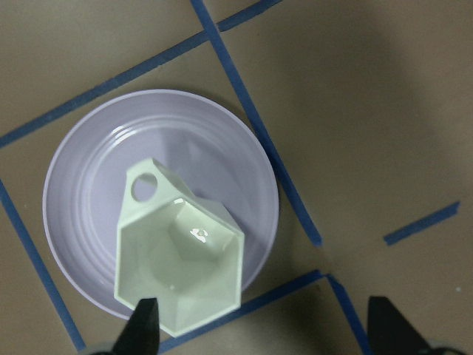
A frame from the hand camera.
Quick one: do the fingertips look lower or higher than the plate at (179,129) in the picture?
lower

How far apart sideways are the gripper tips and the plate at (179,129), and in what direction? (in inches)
2.5 inches to the left

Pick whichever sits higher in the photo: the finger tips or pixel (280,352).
the finger tips

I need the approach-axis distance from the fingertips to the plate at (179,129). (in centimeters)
15.3 centimeters

